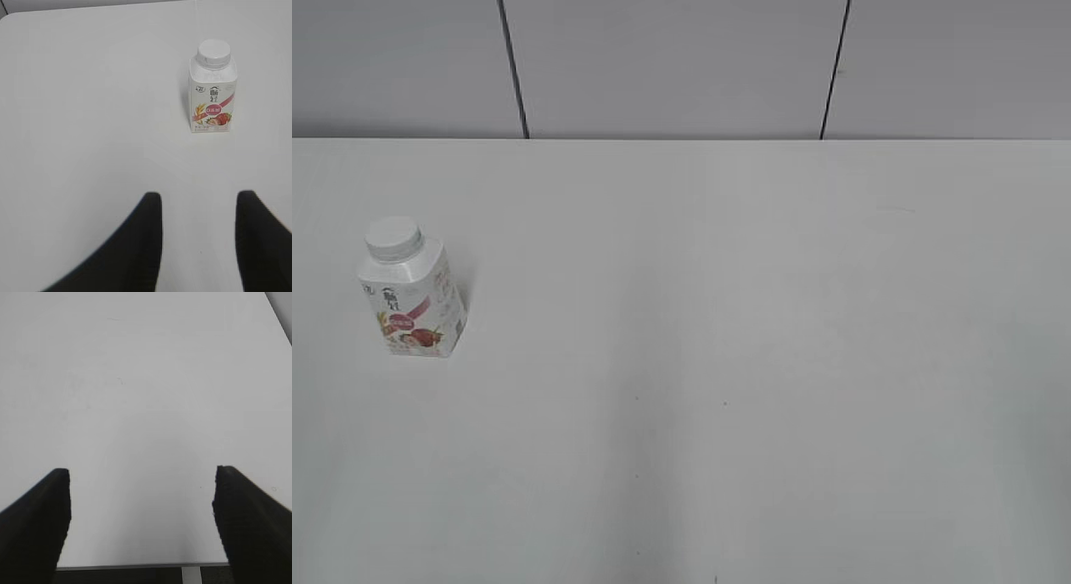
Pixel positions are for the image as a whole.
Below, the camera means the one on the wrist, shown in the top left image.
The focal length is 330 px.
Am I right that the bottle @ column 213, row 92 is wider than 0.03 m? yes
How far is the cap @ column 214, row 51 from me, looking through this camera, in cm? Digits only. 36.5
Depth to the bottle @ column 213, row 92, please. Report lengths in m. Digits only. 0.387
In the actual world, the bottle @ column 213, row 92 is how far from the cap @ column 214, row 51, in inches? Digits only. 1.9
